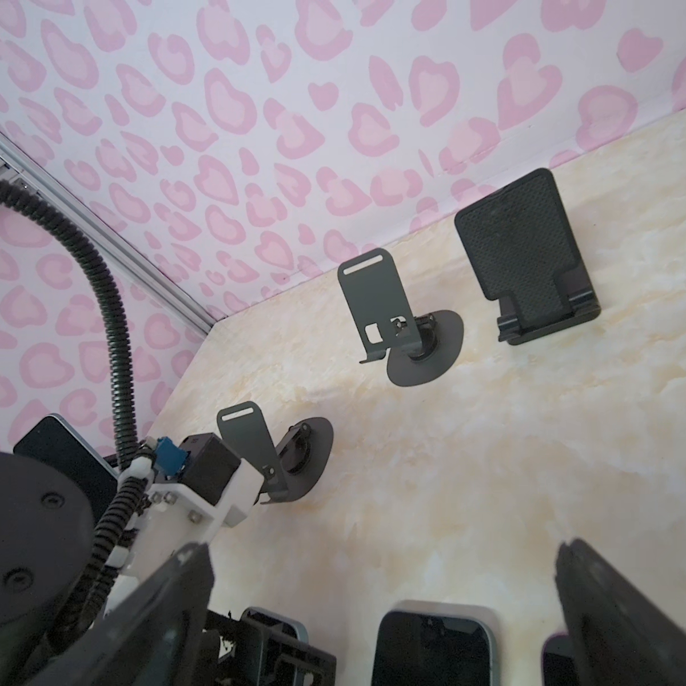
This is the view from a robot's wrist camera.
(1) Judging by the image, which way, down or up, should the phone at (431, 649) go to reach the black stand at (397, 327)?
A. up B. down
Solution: A
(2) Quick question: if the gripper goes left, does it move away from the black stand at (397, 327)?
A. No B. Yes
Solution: B
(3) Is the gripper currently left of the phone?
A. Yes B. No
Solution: A
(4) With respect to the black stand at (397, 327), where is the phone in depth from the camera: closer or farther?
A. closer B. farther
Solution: A
